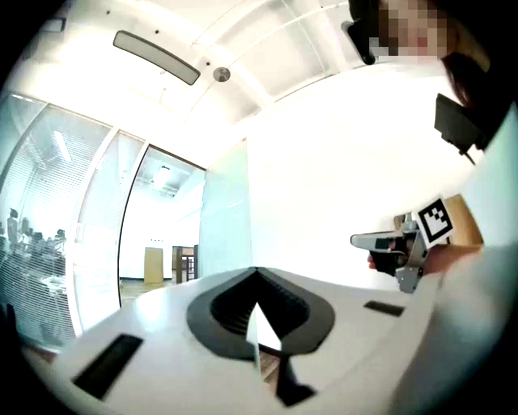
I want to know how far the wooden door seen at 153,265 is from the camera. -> 3.15 m.
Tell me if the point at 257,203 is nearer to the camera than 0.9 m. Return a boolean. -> False
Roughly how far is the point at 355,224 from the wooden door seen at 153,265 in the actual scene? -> 5.22 m.
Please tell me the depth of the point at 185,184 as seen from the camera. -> 3.70 m.
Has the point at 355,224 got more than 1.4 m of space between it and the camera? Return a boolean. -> False
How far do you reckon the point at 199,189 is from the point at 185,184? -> 1.24 m.
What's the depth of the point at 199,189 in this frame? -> 2.93 m.
